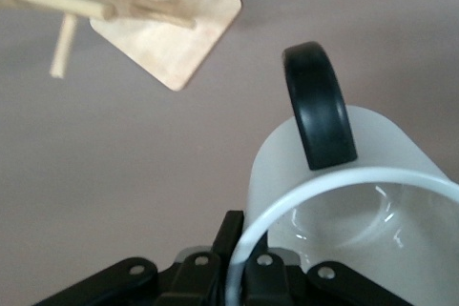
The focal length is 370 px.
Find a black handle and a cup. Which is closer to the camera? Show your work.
Black handle: at (316, 96), depth ~ 11.5 cm
Cup: at (418, 222), depth ~ 18.0 cm
Depths: 11.5 < 18.0
Closer to the camera: black handle
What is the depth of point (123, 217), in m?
0.582
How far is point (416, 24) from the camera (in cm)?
49.8
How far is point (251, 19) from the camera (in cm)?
51.2
